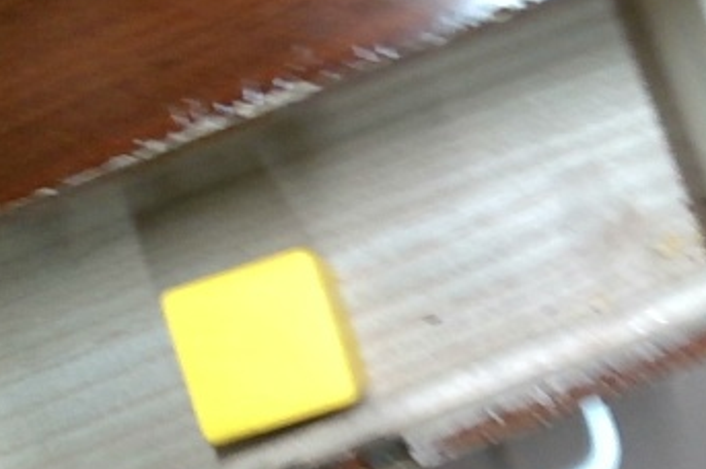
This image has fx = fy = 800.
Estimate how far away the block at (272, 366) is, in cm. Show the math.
Actual size ≈ 5.1 cm
Opposite edges: (240, 267), (292, 427)
Size in the image = √((292 - 240)² + (427 - 267)²) = 168 px
Distance from the camera = focal length · actual size / size in the image = 800 · 5.1 / 168 = 24.3 cm
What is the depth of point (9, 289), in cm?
28.8
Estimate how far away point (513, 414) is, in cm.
22.2
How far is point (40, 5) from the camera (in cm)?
20.4
